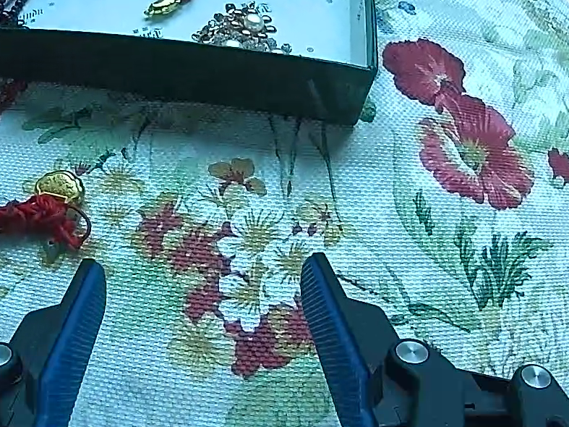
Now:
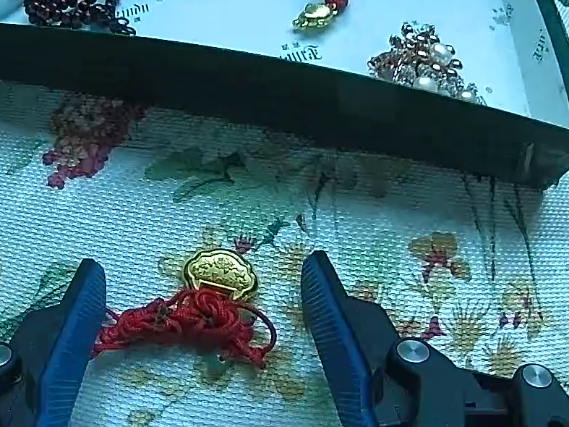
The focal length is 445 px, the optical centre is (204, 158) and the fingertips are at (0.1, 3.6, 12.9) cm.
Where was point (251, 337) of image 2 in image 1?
[73, 228]
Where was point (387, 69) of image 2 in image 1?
[205, 37]
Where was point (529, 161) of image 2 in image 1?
[318, 96]
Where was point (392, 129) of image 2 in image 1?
[210, 84]
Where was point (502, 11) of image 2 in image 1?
out of view
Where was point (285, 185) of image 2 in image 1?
[117, 128]
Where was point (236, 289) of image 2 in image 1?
[66, 196]
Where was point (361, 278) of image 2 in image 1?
[164, 190]
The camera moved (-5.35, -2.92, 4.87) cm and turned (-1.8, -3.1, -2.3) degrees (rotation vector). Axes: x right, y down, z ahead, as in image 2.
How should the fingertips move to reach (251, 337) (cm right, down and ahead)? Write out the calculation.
In image 1: (73, 228)
Lens distortion: large, but it has little effect on this depth
Corrected for the turn = (73, 228) rotated by (1.8, 3.1, 2.3) degrees = (97, 208)
Disparity in x = 97 - 251 = -154 px
Pixels from centre = 97 - 204 = -107 px
Depth = (focal length * move right - pixels from centre * move ahead) / disparity = (445 * (-5.35) - (-107) * 4.87) / (-154) = (-2380.75 - (-521.09)) / (-154) = -1859.66 / (-154) = 12.1 cm
Right of the camera ~ 1.4 cm
Down from the camera ~ 5.2 cm
From the fingertips = (right, down, depth) - fingertips = (1.4, 5.2, 12.1) - (0.1, 3.6, 12.9) = (1.3, 1.6, -0.8) cm
Between the fingers? maybe
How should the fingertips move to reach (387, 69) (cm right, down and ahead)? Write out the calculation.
In image 1: (205, 37)
Lens distortion: too large to triangulate
Depth by eye ~ 15.2 cm
Right of the camera ~ 6.8 cm
Down from the camera ~ -3.3 cm
From the fingertips = (right, down, depth) - fingertips = (6.8, -3.3, 15.2) - (0.1, 3.6, 12.9) = (6.7, -6.9, 2.3) cm
Between the fingers? no
